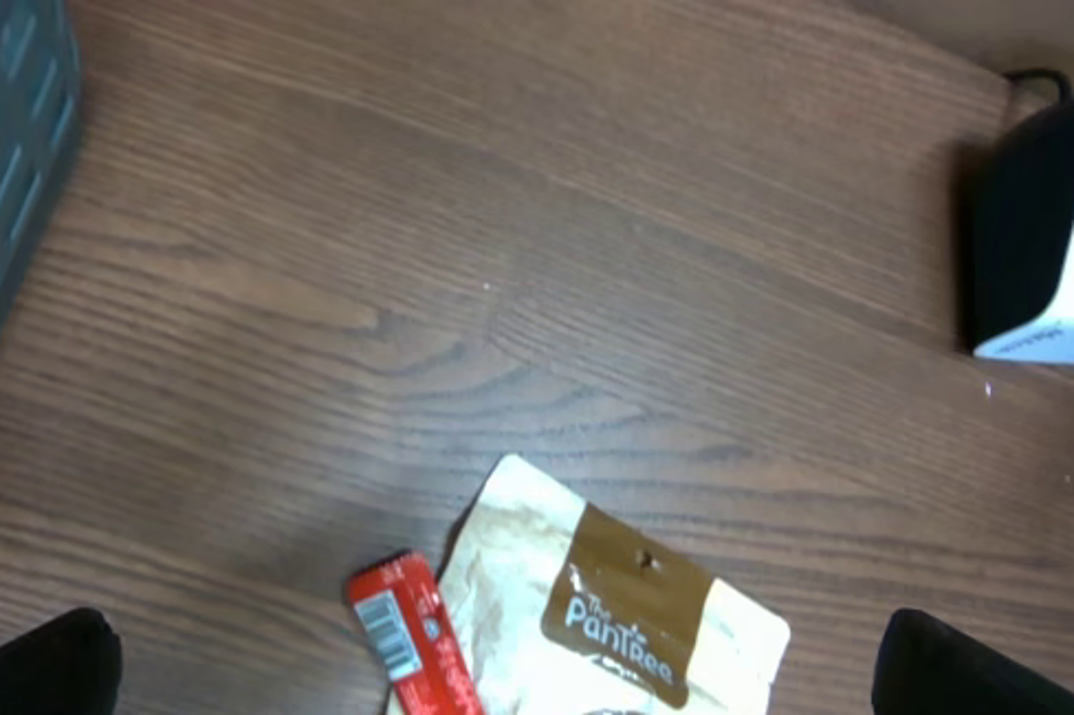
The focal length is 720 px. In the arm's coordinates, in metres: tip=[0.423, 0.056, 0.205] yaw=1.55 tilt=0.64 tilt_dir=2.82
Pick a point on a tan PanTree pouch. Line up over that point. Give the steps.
Tan PanTree pouch: at (621, 650)
Going straight down, the gripper lands at: (373, 553)
Offset right in the image ≈ 0.099 m
Offset up in the image ≈ -0.036 m
Image right, in the arm's axes = (cos(yaw), sin(yaw)) = (cos(1.55), sin(1.55)) = (0.021, 1.000)
Image up, in the arm's axes = (-sin(yaw), cos(yaw)) = (-1.000, 0.021)
Move = offset right * image right + offset up * image up = 0.099 * (0.021, 1.000) + (-0.036) * (-1.000, 0.021) = (0.038, 0.098) m
Goal = tip + move = (0.423, 0.056) + (0.038, 0.098) = (0.461, 0.154) m
Distance to move = sqrt(0.038^2 + 0.098^2) = 0.105 m
Lined up to begin with (within 0.02 m)? 0.105 >= 0.02, so no
